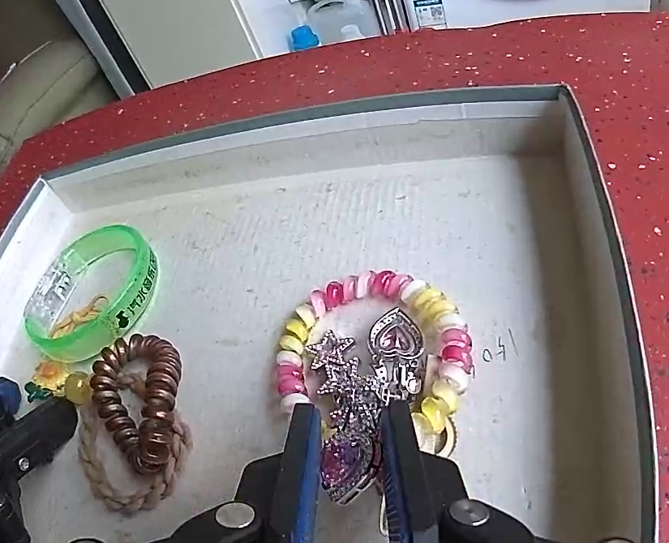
| Euclidean distance the point at (626,513) to the point at (129,228) (centimeters) | 23.0 |
| depth of the point at (289,11) (centimeters) | 110.6 |
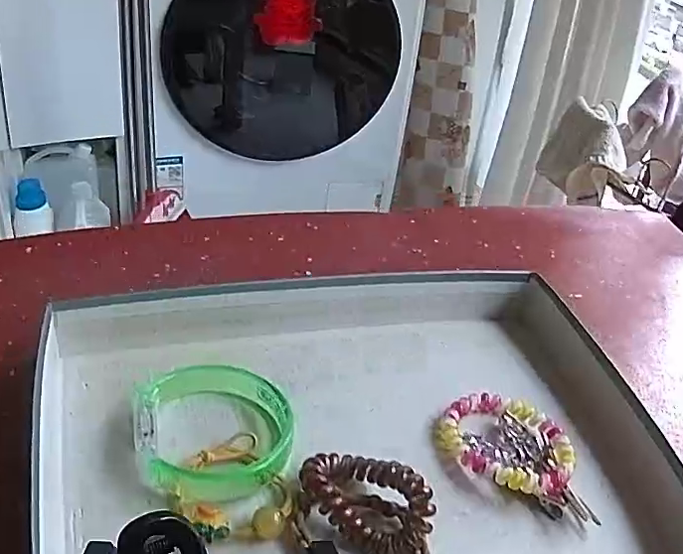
| Euclidean distance the point at (282,14) to the point at (176,224) (centimeters) | 86.5 |
| depth of the point at (110,460) (centimeters) | 25.0 |
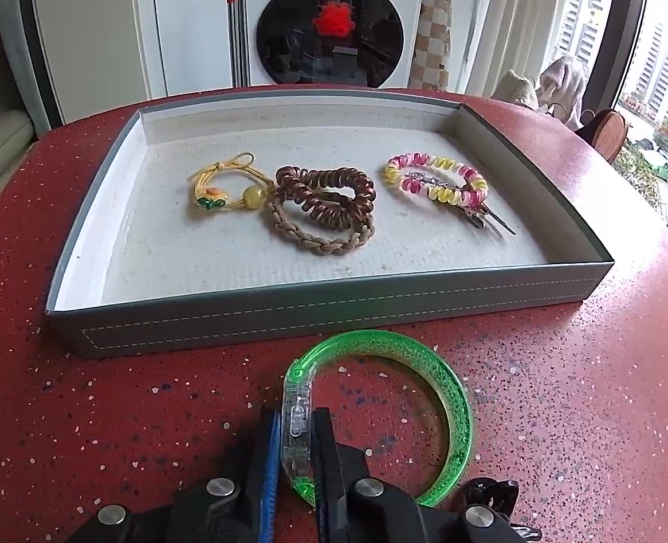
| Euclidean distance the point at (281,133) to the point at (164,496) (centimeters) | 26.5 |
| depth of the point at (216,129) (centimeters) | 26.9 |
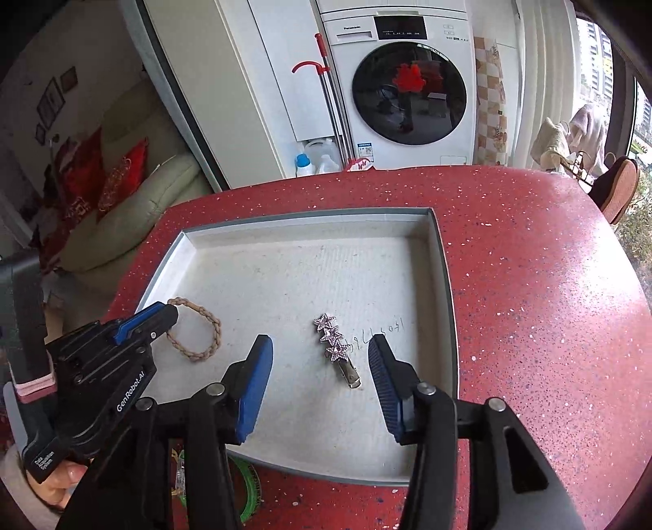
| Euclidean distance the point at (170,310) to the point at (480,129) (centimeters) | 135.2 |
| depth of the point at (170,310) (centimeters) | 18.8 |
